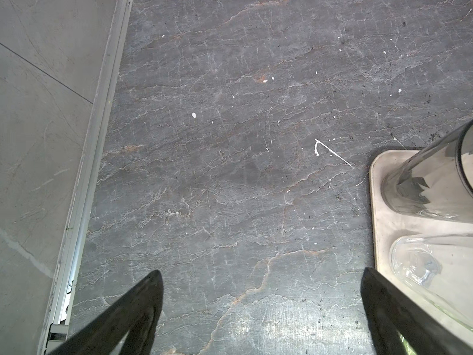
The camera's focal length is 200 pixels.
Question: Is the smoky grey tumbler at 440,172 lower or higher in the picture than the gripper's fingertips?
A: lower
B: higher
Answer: B

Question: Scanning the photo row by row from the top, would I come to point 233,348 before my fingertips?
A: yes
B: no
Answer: B

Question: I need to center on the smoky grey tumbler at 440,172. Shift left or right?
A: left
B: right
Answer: B

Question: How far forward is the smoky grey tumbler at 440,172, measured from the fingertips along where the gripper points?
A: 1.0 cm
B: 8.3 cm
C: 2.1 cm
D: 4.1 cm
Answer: B

